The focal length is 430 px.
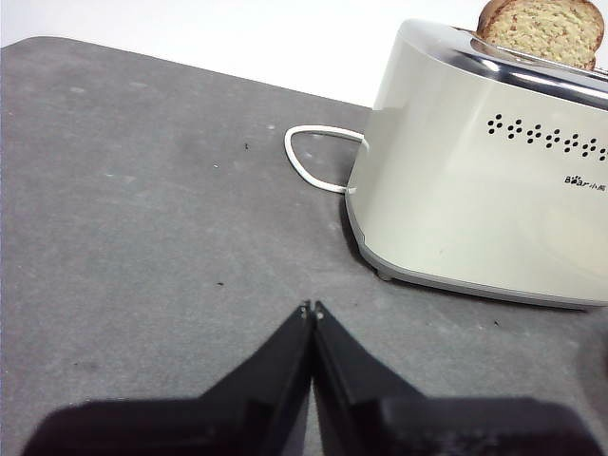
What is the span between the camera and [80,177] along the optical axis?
383 millimetres

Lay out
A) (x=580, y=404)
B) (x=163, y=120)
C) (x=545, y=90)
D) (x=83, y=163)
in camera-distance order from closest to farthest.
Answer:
(x=545, y=90) → (x=580, y=404) → (x=83, y=163) → (x=163, y=120)

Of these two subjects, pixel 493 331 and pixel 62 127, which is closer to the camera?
pixel 493 331

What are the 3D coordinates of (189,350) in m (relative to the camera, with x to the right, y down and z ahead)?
(-0.073, 0.073, 0.261)

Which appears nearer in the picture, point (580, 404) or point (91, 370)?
point (91, 370)

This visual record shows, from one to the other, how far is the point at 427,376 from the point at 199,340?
0.151 metres

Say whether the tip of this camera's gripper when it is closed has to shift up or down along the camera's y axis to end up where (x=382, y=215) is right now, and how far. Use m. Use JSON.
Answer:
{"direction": "up", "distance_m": 0.037}

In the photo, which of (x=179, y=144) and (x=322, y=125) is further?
(x=322, y=125)

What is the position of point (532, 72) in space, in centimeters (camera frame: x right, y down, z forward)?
(13.3, -9.4, 26.1)

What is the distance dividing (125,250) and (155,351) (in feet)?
0.316

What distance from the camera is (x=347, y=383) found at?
0.084 meters

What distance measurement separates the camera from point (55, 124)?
17.82 inches

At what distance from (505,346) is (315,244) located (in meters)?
0.171

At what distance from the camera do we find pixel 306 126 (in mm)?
609

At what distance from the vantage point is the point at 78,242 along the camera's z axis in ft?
1.032

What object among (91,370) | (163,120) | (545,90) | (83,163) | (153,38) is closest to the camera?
(91,370)

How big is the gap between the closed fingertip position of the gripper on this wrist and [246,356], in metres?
0.149

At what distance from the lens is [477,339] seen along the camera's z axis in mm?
329

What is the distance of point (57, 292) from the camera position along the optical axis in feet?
0.897

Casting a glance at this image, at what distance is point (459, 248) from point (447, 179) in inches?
2.41

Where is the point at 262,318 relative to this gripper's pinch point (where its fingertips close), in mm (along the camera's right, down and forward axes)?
(-33, 35, 163)

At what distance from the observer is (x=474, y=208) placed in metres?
0.306

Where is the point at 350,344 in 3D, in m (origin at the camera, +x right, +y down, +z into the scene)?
(0.009, 0.027, 0.101)

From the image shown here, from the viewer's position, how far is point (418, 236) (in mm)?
324

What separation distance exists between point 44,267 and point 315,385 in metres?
0.251

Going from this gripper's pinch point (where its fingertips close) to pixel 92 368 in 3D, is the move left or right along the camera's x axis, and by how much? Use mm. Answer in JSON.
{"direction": "left", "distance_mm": 119}

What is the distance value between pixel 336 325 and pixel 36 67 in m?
0.635
